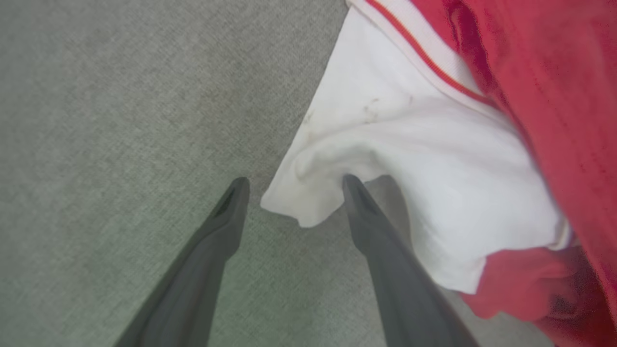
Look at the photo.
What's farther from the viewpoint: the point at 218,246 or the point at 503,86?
the point at 503,86

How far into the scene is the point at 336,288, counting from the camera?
116 mm

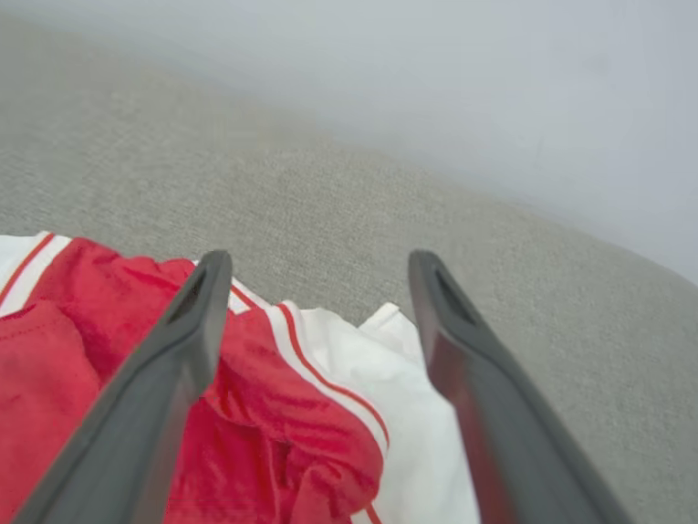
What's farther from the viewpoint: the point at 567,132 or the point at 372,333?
the point at 567,132

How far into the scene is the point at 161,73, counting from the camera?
341 mm

